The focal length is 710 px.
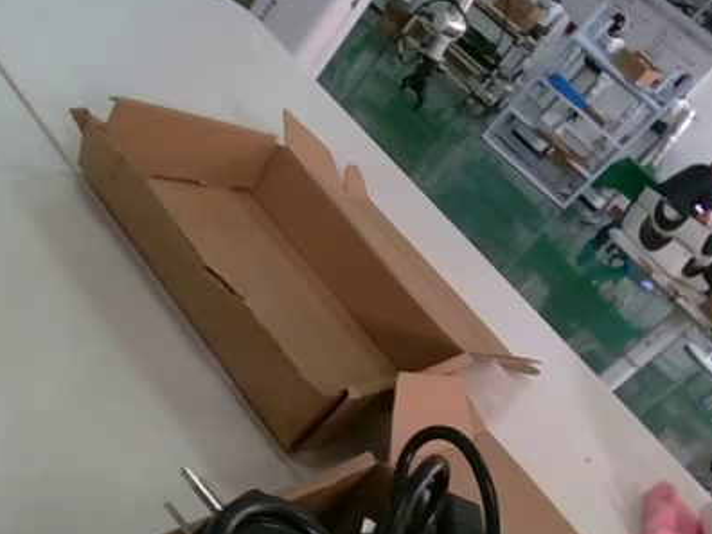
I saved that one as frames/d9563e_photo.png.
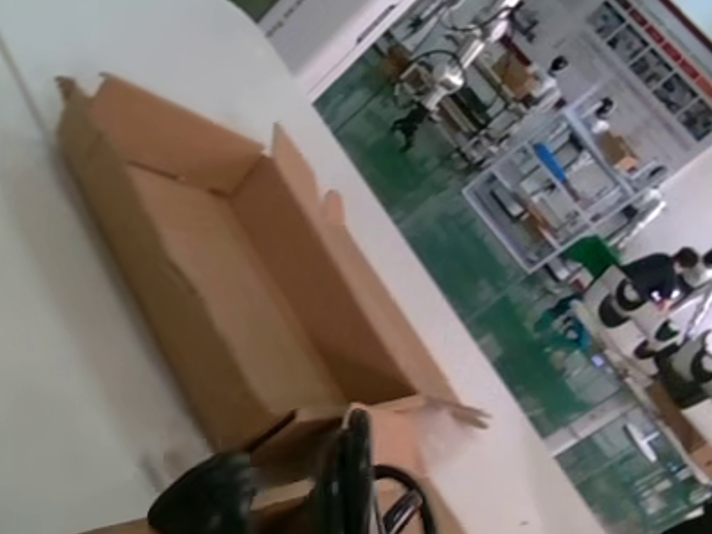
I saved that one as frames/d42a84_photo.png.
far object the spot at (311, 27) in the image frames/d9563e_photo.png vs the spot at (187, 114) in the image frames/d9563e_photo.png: the spot at (311, 27) in the image frames/d9563e_photo.png
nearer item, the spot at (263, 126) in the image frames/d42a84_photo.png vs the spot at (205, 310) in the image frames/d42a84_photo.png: the spot at (205, 310) in the image frames/d42a84_photo.png
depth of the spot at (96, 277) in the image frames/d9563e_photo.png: 39.6 centimetres
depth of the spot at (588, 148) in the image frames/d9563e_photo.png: 651.0 centimetres
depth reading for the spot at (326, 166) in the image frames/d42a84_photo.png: 92.7 centimetres
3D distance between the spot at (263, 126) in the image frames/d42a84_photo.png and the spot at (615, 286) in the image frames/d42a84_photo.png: 155.7 centimetres
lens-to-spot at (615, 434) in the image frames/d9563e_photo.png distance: 74.9 centimetres
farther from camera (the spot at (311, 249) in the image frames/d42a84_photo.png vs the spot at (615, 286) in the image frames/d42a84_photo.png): the spot at (615, 286) in the image frames/d42a84_photo.png
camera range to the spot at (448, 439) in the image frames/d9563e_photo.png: 31.2 centimetres
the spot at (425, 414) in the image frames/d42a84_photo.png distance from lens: 62.6 centimetres
